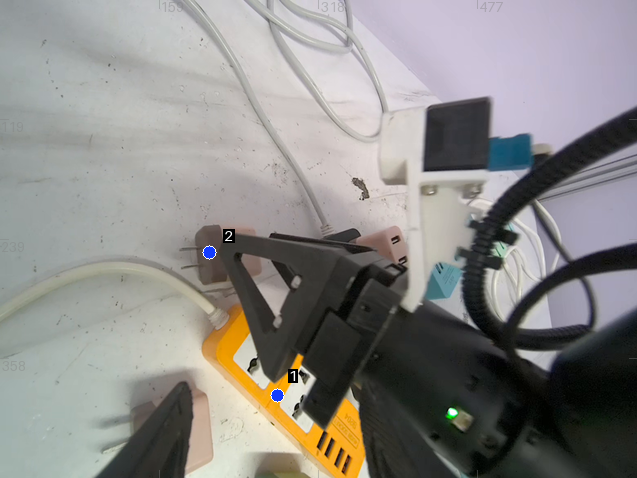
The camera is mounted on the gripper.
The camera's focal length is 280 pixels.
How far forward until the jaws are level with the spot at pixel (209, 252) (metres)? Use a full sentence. In the pointing direction, the distance still to close between the jaws and the spot at pixel (209, 252) is 0.119 m.
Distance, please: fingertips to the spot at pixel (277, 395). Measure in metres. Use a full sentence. Measured from the fingertips, the spot at pixel (277, 395) is 0.123 m away.
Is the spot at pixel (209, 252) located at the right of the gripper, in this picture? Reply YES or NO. NO
